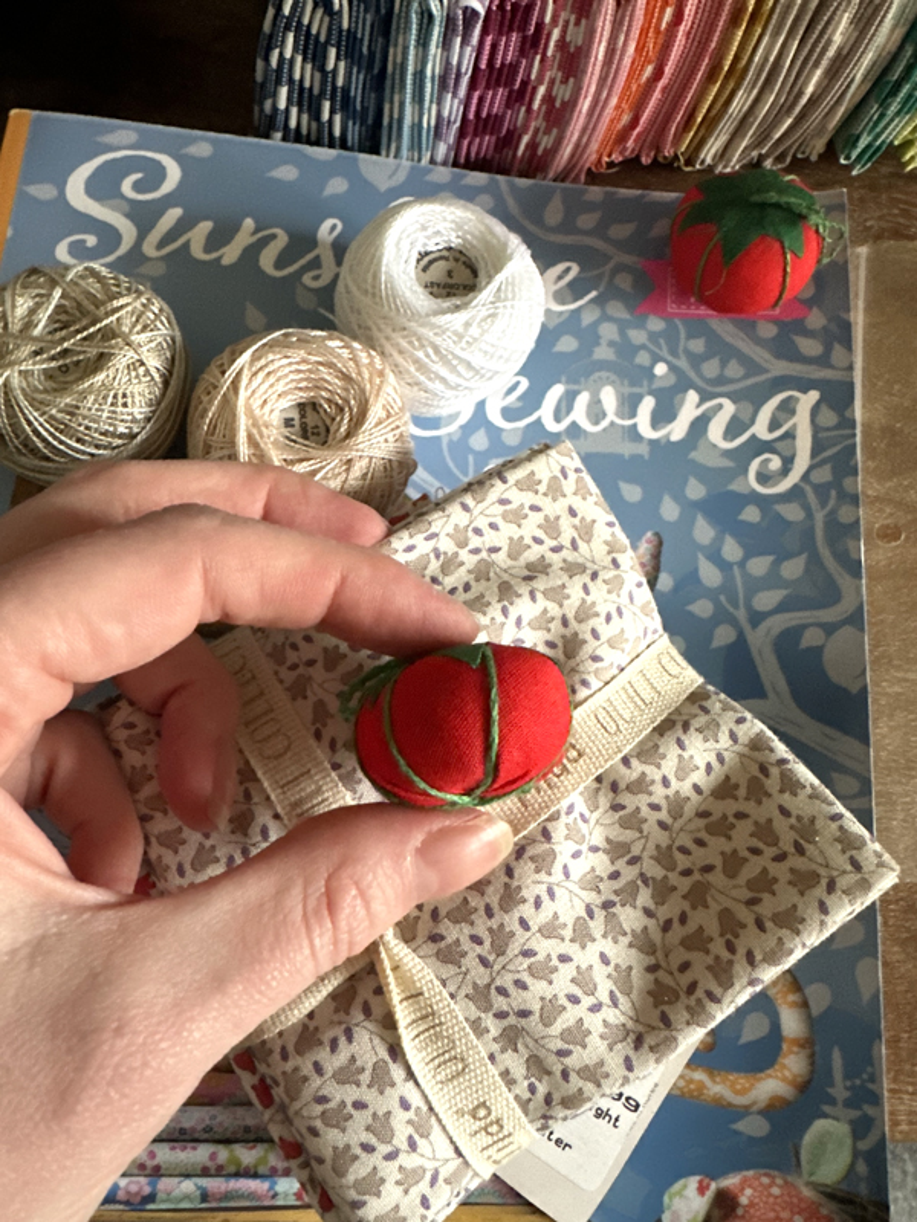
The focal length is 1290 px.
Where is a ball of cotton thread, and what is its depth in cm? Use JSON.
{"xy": [307, 413], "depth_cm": 27.8}
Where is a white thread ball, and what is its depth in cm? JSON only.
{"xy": [442, 300], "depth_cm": 28.7}
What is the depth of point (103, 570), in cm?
20.3
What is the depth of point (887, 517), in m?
0.32
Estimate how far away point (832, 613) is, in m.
0.30
